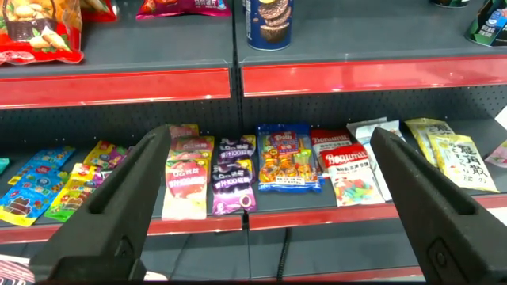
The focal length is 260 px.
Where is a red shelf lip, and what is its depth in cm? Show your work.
Location: (390, 74)
Opposite edges: (374, 60), (375, 90)
Size in pixels = √((375 - 374)² + (90 - 60)²) = 30 px
True size ≈ 4.2 cm
Distance = focal length × true size / size in pixels = 260 × 4.2 / 30 = 36.4 cm
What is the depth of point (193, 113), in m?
0.791
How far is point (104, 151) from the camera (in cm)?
81.6
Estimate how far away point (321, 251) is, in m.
1.000
